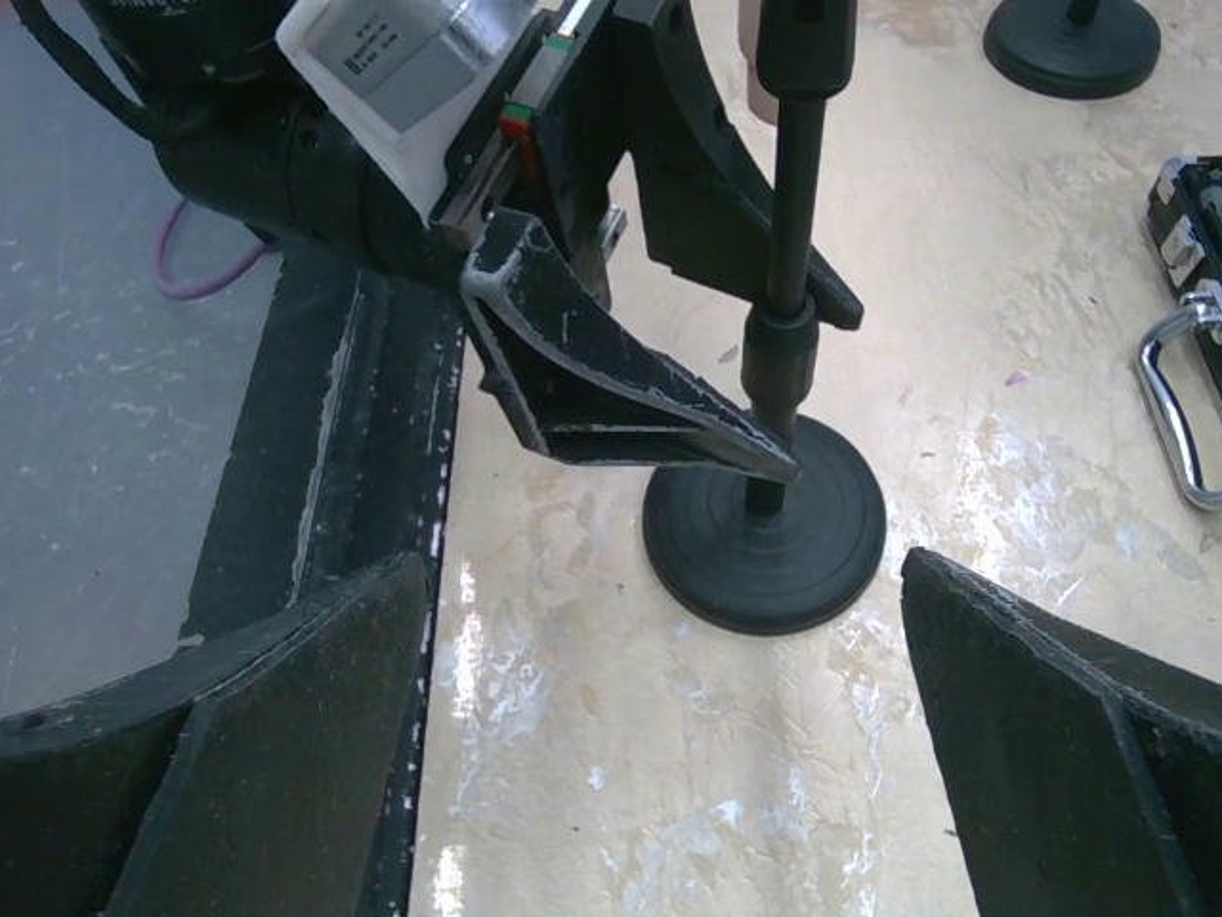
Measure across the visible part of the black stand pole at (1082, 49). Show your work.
Physical size ≈ 10.7 cm
Edge pixels: (986, 49), (1159, 49)
Size in the image = 1159 − 986 = 173 px
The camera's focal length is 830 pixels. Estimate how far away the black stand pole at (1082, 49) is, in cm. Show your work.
Distance from the camera = focal length × physical size / size in the image = 830 × 10.7 / 173 = 51.3 cm
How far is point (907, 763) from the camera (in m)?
0.326
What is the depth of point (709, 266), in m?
0.273
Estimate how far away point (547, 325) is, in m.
0.194
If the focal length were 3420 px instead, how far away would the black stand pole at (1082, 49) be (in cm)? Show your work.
Distance from the camera = focal length × physical size / size in the image = 3420 × 10.7 / 173 = 211.5 cm
